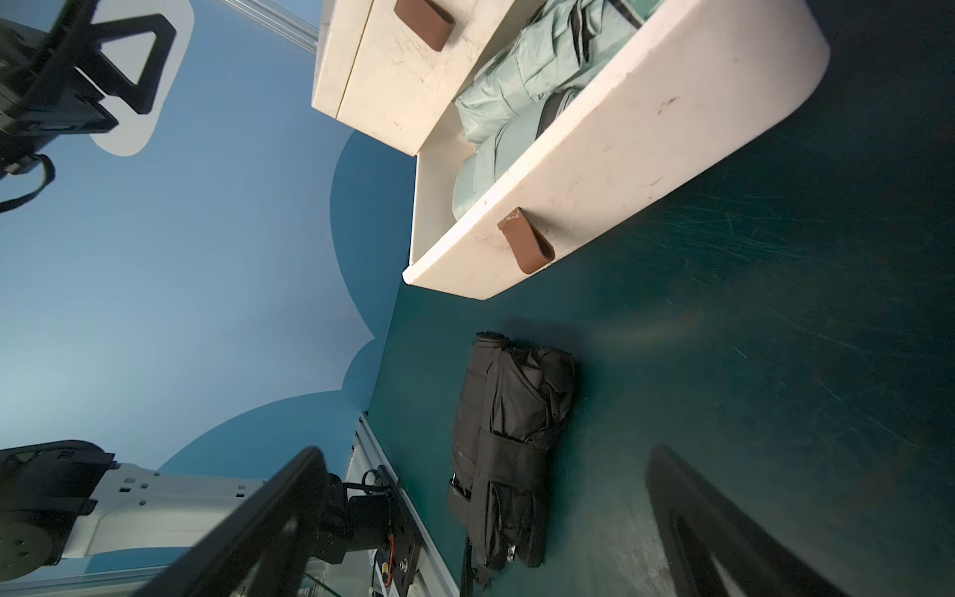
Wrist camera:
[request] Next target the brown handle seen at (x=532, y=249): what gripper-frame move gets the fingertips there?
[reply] Right: 1.2 inches, up: 0.7 inches, forward: 4.7 inches.
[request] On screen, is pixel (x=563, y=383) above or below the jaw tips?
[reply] Above.
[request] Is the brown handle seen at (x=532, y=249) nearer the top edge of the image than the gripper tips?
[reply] Yes.
